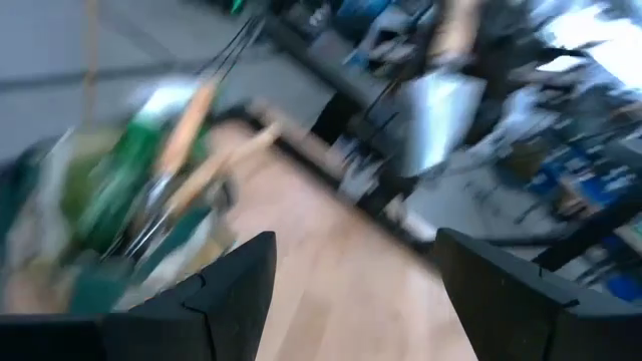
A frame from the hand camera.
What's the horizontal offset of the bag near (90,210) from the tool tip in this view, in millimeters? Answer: 191 mm to the left.
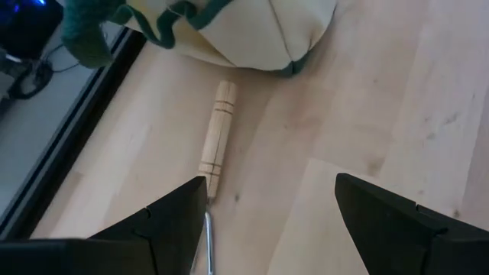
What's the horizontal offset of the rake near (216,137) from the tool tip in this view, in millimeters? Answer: 34 mm to the left.
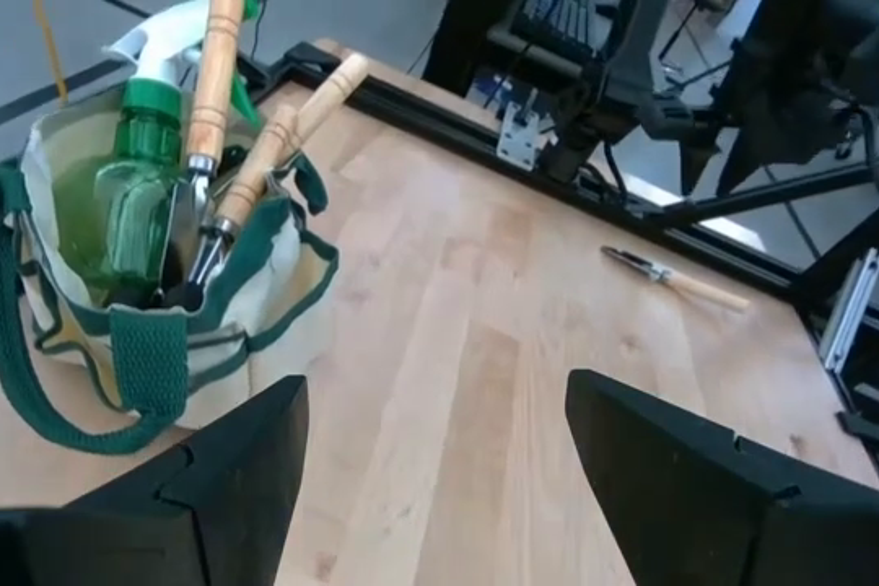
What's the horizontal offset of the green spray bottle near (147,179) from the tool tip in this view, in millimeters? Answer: 133 mm to the left.
